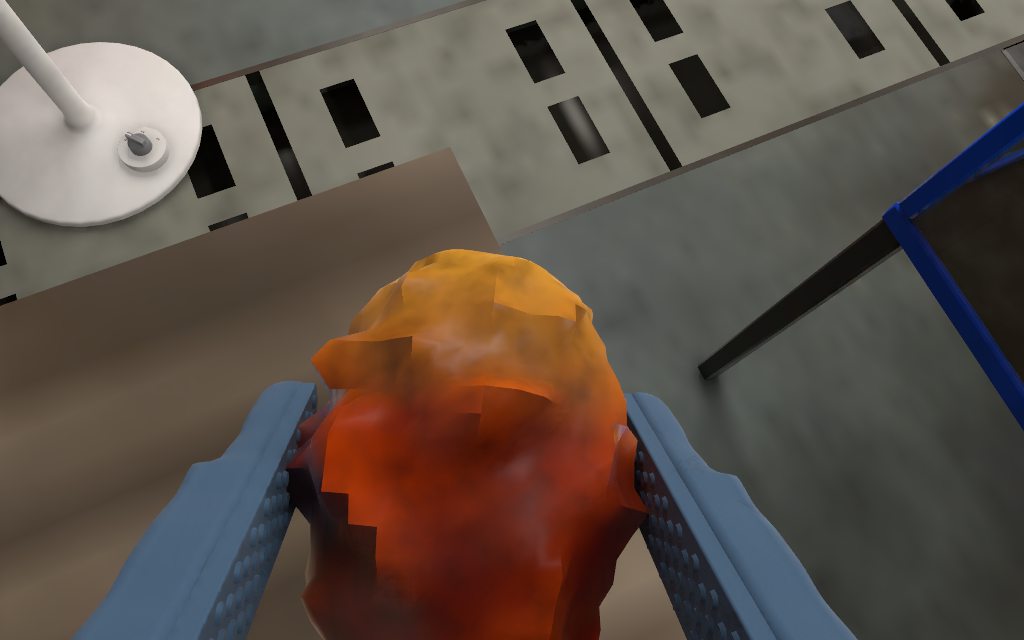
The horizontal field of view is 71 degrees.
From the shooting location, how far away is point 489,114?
1211mm

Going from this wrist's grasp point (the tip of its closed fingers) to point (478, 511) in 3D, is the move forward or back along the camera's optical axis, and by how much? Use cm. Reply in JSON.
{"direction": "back", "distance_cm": 5.2}

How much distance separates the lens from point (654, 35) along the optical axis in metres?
1.445

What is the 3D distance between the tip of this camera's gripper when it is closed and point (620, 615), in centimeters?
9.4

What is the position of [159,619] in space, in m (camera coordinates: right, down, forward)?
(-0.042, 0.036, 0.086)

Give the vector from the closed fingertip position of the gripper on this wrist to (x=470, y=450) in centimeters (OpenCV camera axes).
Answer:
(0.4, -0.3, -5.2)

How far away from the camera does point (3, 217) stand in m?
1.079

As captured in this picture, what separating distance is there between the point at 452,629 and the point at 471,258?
6.7cm

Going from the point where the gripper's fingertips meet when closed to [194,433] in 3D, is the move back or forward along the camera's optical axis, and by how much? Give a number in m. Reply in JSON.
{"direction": "forward", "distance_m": 0.058}

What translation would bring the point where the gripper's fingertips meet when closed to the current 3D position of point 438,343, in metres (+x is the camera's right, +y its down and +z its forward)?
(-0.002, -0.019, -0.043)

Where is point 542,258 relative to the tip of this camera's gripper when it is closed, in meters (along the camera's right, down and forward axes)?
(0.058, -0.120, 0.969)

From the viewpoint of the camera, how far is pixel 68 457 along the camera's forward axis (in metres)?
0.219

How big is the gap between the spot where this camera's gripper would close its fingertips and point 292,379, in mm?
89

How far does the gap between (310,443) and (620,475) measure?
0.057m

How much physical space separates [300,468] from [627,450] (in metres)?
0.061

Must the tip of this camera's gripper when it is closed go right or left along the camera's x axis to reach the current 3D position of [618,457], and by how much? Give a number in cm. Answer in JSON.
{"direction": "right", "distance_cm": 3.0}

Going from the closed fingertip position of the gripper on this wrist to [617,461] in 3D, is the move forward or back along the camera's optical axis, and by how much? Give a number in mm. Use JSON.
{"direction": "back", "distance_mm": 32}

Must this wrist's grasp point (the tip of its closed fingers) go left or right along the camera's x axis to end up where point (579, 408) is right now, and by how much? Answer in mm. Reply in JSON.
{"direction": "right", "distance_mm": 22}

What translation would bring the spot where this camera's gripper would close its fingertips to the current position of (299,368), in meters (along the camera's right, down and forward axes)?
(-0.058, -0.008, 0.067)

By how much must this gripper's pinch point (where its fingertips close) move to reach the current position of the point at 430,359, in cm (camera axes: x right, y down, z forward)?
(-0.3, -1.7, -4.5)
